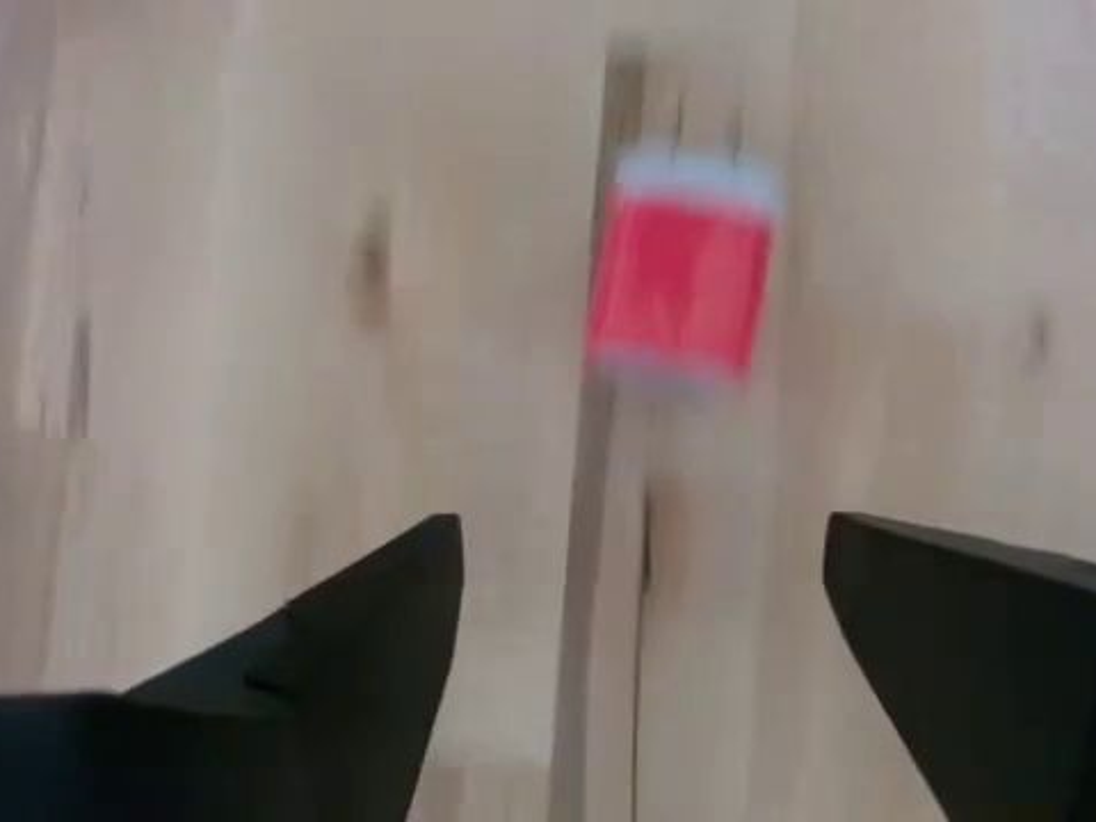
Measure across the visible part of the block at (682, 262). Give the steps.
Real size ≈ 3.2 cm
Opposite edges: (598, 251), (768, 275)
Apparent size = sqrt((768 - 598)^2 + (275 - 251)^2) = 172 px
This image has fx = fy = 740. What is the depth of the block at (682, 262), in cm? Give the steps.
Distance from the camera = focal length * real size / apparent size = 740 * 3.2 / 172 = 13.8 cm
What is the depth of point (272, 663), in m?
0.06
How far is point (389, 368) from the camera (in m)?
0.17
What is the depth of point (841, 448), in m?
0.17
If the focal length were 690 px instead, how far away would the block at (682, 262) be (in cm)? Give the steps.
Distance from the camera = focal length * real size / apparent size = 690 * 3.2 / 172 = 12.8 cm
